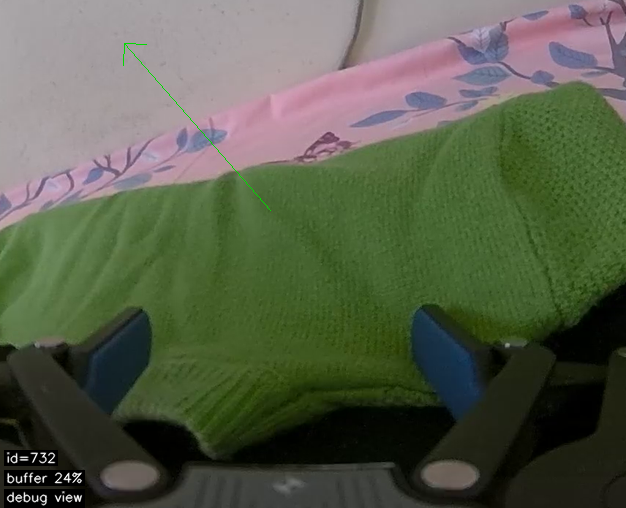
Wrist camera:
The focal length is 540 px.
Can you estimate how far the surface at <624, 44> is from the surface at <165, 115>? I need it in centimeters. 41.2
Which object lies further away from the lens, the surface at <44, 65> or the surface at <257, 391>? surface at <44, 65>
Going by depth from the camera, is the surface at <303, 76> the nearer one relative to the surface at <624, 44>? Nope
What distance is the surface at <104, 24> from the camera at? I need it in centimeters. 45.0
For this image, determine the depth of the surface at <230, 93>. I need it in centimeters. 47.6
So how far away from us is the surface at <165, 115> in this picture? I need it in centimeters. 49.7
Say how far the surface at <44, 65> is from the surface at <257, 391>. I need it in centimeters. 48.7
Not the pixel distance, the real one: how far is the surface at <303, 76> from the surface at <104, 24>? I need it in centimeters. 19.9
